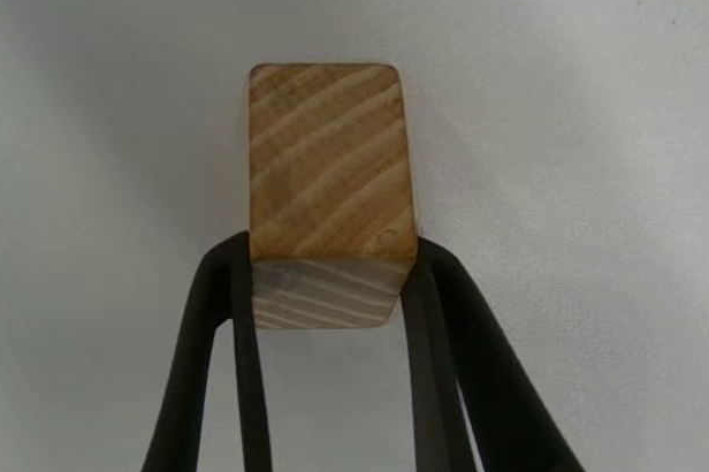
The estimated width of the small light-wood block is 0.023m.
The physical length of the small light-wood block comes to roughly 0.045m.
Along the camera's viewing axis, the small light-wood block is 0.105m out.
